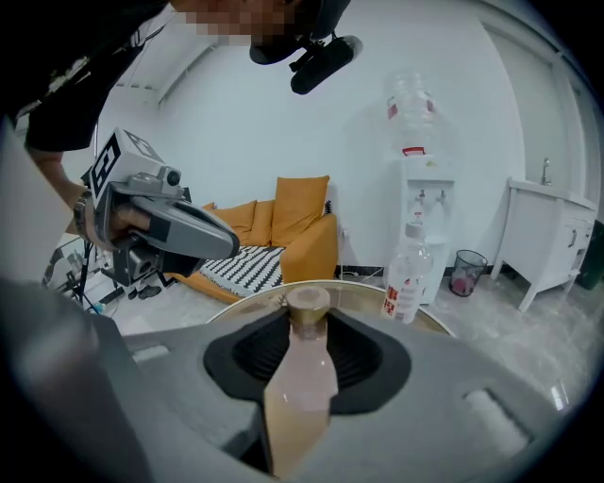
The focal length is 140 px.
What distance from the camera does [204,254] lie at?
0.387 feet

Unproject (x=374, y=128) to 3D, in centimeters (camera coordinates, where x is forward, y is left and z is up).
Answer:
(76.9, -46.7, 72.3)

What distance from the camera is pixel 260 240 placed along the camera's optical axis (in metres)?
1.040

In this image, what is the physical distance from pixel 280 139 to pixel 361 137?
62.0 cm

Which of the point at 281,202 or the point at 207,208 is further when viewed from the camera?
the point at 207,208

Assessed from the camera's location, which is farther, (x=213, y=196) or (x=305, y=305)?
(x=213, y=196)

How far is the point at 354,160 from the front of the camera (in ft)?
2.941

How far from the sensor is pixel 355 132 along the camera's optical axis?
2.694 ft

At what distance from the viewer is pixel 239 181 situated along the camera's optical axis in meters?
1.277

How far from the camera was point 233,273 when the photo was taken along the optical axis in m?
0.739

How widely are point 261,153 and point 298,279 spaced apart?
1.108m

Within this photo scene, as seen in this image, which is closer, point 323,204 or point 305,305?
point 305,305

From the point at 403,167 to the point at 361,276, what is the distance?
928mm

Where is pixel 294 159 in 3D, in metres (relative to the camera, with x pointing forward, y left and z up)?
(1.036, 0.076, 0.597)

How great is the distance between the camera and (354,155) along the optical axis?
0.882 metres

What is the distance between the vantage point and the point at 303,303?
0.098 meters

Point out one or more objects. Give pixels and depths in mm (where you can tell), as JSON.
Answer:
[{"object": "cap", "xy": [309, 303], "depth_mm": 98}, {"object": "container", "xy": [300, 378]}, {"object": "bottle", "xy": [408, 269], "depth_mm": 180}]

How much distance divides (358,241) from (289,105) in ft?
4.014
